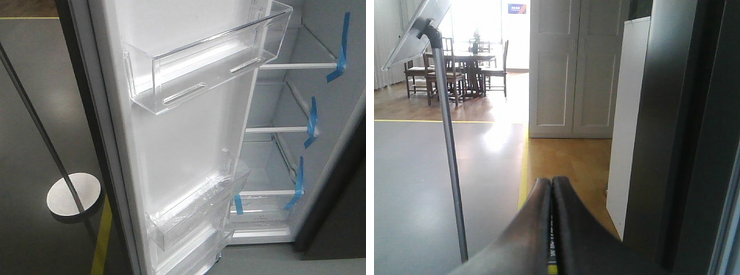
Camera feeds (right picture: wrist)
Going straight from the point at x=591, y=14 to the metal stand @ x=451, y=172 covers 6.6 feet.
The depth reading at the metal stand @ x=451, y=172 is 2.8 feet.
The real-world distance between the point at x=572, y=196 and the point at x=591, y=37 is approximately 8.3 feet.
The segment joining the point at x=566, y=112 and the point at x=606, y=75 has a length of 1.6 feet.
